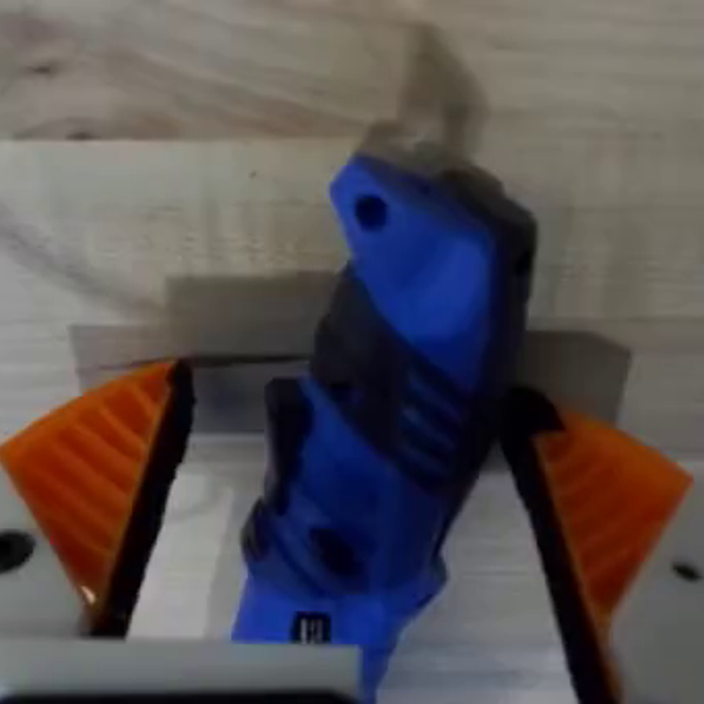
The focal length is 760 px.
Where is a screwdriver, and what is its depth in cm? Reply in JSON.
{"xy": [393, 416], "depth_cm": 16.2}
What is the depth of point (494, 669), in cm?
26.1
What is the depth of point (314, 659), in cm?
11.1
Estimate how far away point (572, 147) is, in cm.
16.6
